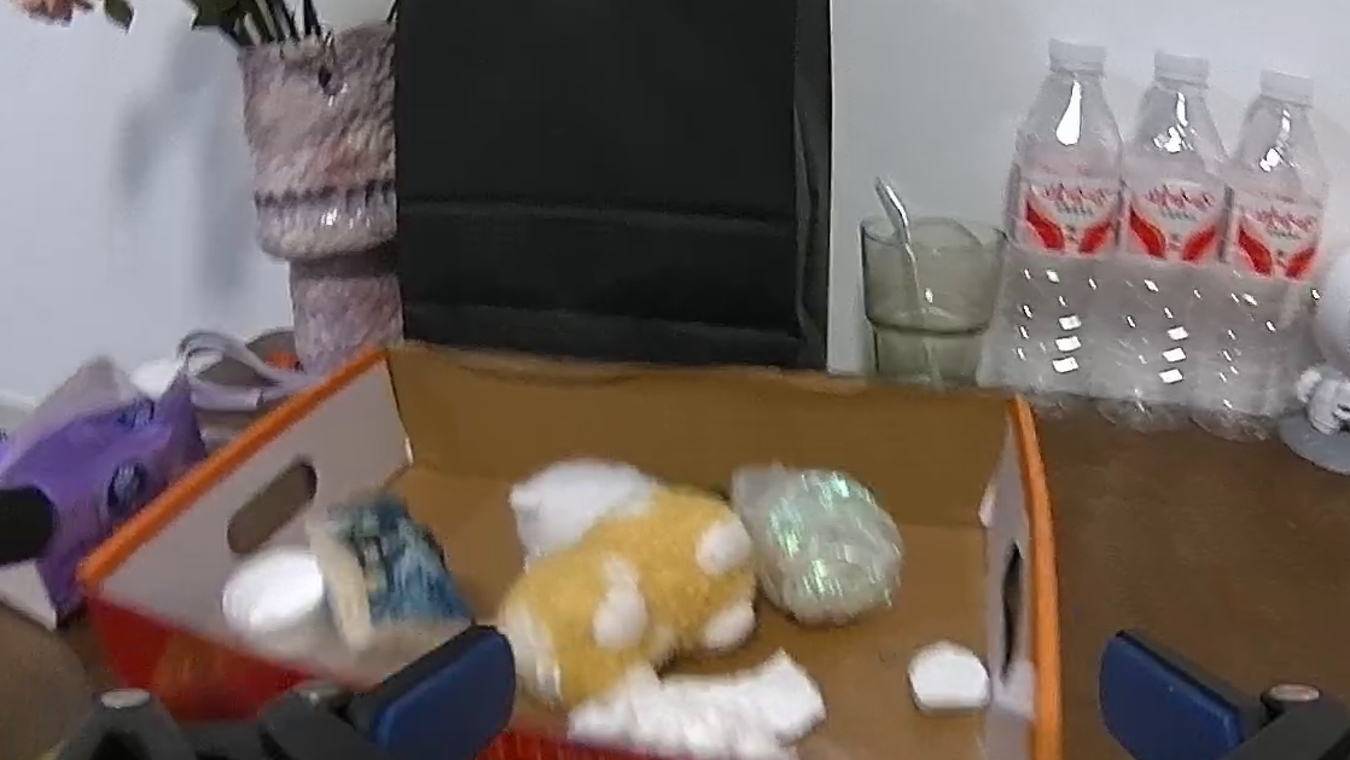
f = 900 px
(1) Sweeping a vertical line from the image's left edge toward its right, would it reach the purple pouch before the yellow-and-white plush toy?
Solution: yes
(2) For a vector drawn from the yellow-and-white plush toy to the purple pouch in image coordinates, does its horizontal component point right or left?
Solution: left
